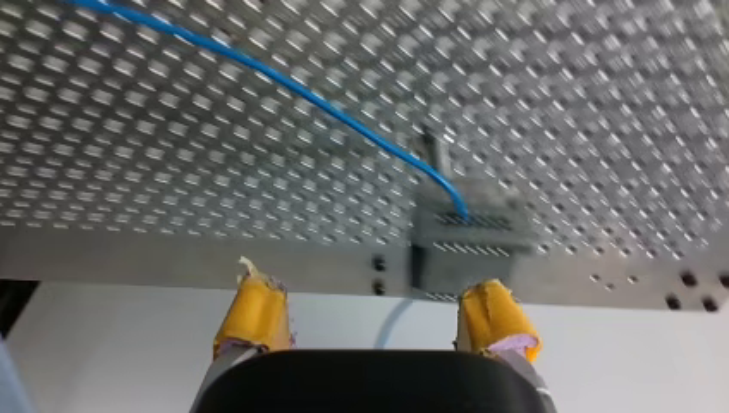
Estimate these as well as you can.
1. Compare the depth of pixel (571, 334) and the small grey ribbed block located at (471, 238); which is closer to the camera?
The small grey ribbed block located at (471, 238)
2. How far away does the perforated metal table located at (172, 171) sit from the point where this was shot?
34.6 centimeters
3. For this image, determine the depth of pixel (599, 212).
35.8 centimeters
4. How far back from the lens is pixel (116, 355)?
79.7 centimeters
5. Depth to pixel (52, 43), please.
28.6 centimeters
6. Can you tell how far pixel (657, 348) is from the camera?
88.0 centimeters
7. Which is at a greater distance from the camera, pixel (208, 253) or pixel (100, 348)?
Pixel (100, 348)
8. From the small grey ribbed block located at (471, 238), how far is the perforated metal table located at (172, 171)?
21.5 centimeters
